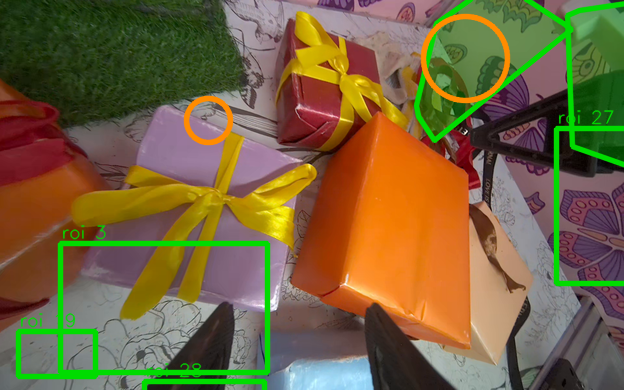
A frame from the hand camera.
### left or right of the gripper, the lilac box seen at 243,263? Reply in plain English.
I'm going with left.

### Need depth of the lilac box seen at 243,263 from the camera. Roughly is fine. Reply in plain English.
169 millimeters.

